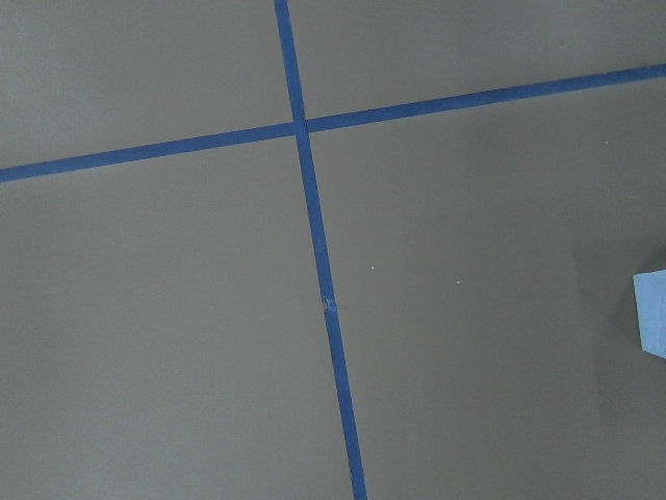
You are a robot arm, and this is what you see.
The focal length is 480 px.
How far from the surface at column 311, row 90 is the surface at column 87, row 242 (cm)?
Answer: 20.7
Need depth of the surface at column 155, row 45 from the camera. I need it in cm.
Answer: 36.9
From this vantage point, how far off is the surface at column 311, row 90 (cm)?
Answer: 37.0
